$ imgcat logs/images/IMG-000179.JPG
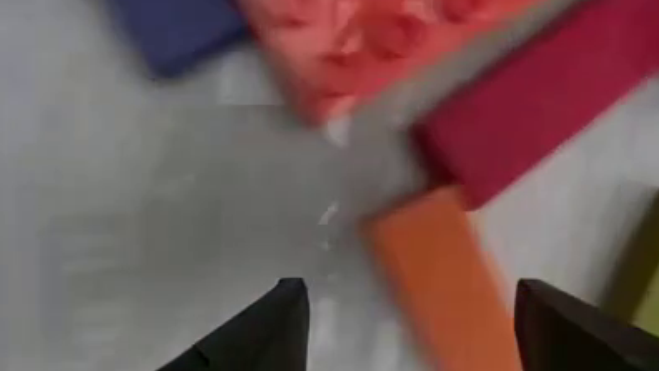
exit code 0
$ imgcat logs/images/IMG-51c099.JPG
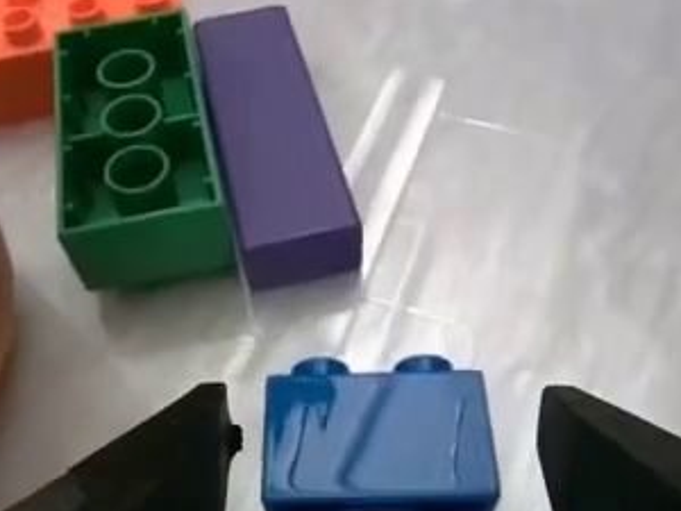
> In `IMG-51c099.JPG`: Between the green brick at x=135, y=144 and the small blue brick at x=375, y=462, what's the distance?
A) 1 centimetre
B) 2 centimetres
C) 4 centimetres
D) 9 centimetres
D)
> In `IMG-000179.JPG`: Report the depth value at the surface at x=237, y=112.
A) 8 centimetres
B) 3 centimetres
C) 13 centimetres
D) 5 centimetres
C)
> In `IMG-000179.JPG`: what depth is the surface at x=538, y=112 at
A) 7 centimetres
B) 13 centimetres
B)
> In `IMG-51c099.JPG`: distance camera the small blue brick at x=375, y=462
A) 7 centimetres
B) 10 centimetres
B)
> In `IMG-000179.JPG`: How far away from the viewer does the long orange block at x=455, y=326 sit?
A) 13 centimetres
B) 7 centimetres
A)
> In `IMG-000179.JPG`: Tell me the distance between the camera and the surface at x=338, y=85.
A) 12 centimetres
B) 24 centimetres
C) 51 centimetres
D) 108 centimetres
A)
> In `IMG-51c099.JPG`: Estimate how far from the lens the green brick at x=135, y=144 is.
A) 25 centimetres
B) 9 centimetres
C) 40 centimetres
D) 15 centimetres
D)
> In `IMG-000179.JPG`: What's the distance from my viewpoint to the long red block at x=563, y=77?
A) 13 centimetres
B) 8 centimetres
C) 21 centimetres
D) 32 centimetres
A)
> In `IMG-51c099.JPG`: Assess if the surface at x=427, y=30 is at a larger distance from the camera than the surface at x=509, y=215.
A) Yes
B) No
A)
